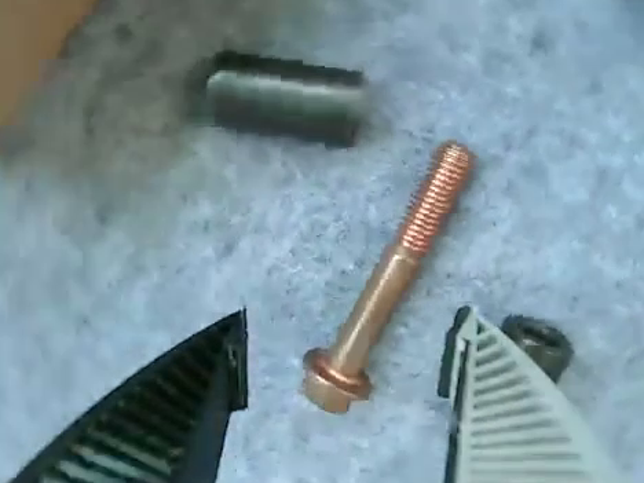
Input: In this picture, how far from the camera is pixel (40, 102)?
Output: 14.4 centimetres
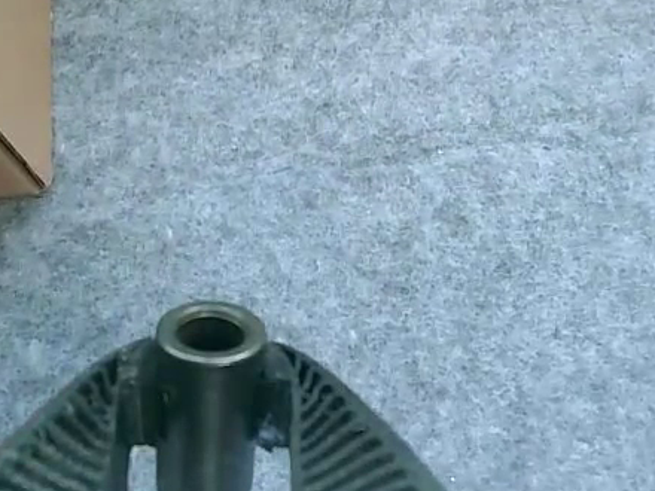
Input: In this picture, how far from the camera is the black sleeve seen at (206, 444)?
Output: 11.3 centimetres
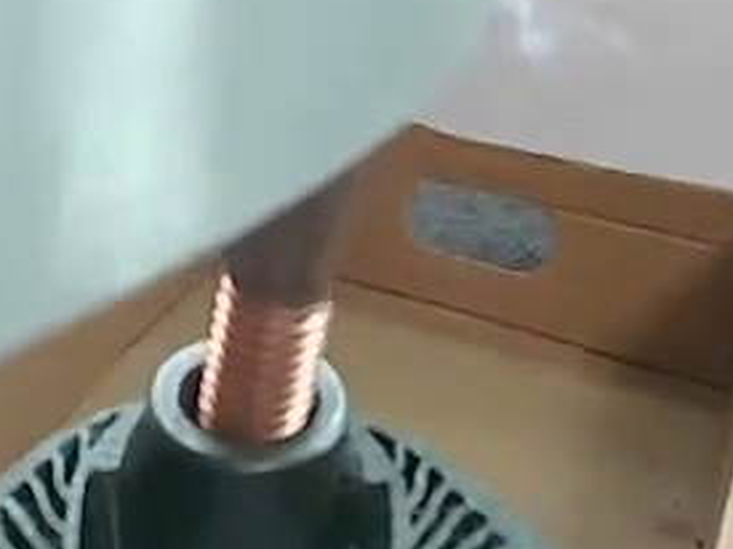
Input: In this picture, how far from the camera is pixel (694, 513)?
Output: 32.5 centimetres
